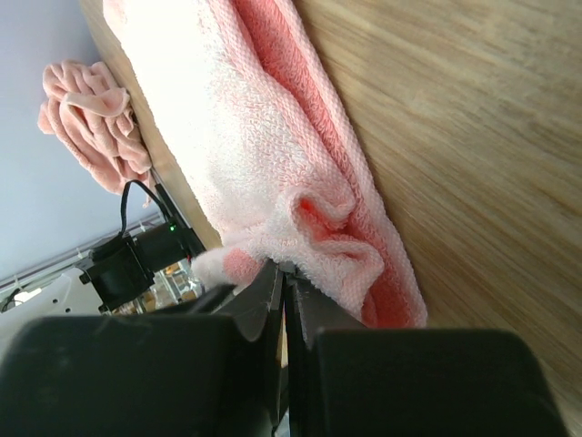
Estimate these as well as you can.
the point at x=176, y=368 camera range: 1.3 in.
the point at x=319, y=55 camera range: 3.9 in.
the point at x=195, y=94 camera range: 5.8 in.
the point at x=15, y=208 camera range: 27.1 in.
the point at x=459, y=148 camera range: 2.9 in.
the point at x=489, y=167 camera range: 2.7 in.
